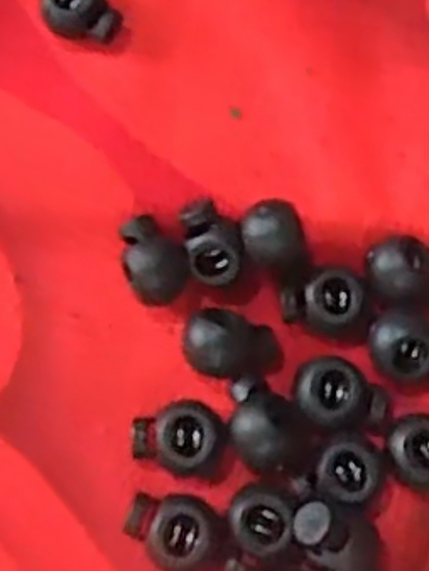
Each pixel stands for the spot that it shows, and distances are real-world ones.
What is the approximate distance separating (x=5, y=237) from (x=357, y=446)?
3.51 inches

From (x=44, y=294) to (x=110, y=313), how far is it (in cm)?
1.5

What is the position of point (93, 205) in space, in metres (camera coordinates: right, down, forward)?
(-0.027, -0.018, 0.222)

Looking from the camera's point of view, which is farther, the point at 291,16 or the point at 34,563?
the point at 291,16

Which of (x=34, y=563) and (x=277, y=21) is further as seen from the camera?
(x=277, y=21)

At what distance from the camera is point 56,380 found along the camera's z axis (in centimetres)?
22.1

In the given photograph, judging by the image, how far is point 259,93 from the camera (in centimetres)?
22.9

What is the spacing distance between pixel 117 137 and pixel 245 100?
0.032m

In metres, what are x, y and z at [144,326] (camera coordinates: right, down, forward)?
(-0.016, 0.009, 0.223)

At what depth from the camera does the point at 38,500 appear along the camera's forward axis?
8.44 inches

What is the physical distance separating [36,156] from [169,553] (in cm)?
9.0

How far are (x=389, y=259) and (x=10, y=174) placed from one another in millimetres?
87

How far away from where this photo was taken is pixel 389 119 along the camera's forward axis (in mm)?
229

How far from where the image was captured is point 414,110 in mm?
230

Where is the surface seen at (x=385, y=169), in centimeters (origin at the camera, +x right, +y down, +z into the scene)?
(3.9, -2.7, 22.6)

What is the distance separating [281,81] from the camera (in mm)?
230

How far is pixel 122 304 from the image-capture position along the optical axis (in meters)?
0.223

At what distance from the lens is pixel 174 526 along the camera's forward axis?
206 mm

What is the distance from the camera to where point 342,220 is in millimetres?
223

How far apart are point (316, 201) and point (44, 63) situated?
2.83 inches
